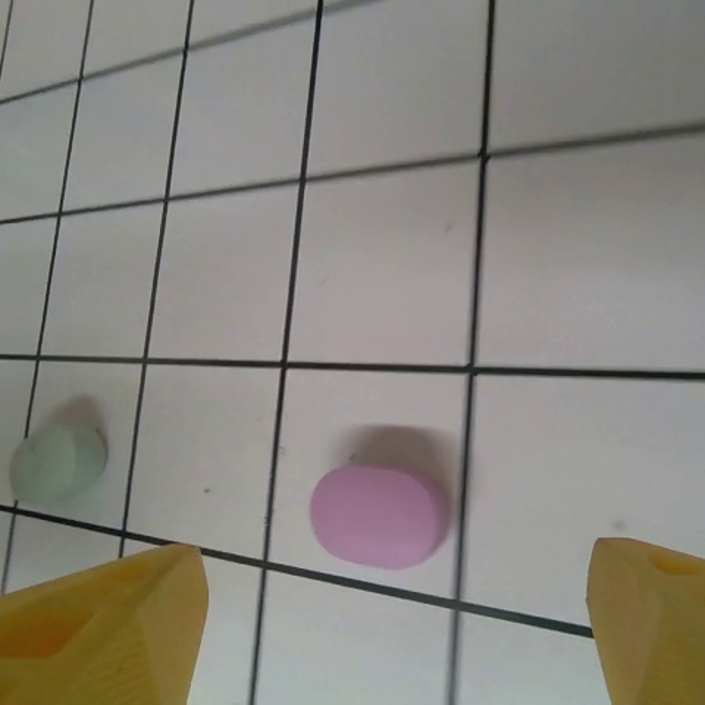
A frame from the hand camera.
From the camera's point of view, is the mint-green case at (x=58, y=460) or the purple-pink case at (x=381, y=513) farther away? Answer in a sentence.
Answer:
Of the purple-pink case at (x=381, y=513) and the mint-green case at (x=58, y=460), the more distant from the viewpoint is the mint-green case.
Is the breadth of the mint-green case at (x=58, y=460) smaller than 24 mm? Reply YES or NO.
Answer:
NO
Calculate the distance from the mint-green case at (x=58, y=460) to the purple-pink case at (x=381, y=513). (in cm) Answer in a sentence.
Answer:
Going straight from the mint-green case at (x=58, y=460) to the purple-pink case at (x=381, y=513) covers 20.3 cm.
